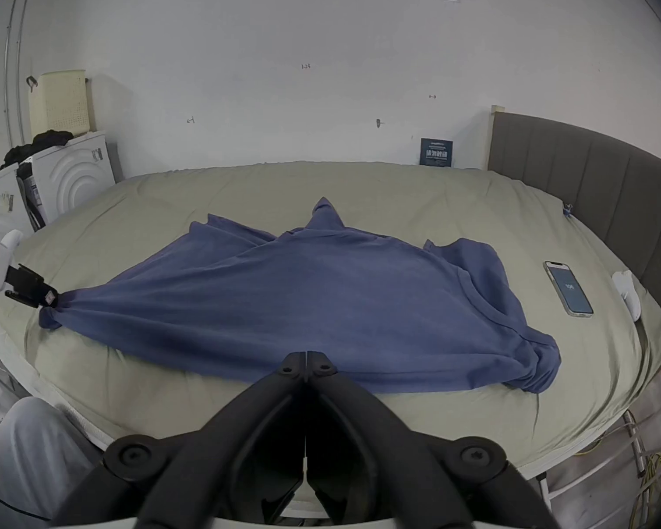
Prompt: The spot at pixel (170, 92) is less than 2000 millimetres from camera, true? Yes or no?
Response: yes

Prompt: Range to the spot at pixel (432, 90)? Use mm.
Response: 946 millimetres

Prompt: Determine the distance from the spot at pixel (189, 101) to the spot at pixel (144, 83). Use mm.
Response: 364 millimetres

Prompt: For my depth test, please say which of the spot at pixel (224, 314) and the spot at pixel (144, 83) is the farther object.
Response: the spot at pixel (144, 83)

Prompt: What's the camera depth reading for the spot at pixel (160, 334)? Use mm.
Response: 242 millimetres

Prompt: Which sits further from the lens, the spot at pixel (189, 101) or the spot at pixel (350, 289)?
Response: the spot at pixel (189, 101)

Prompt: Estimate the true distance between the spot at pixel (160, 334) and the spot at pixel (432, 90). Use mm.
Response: 1354 millimetres

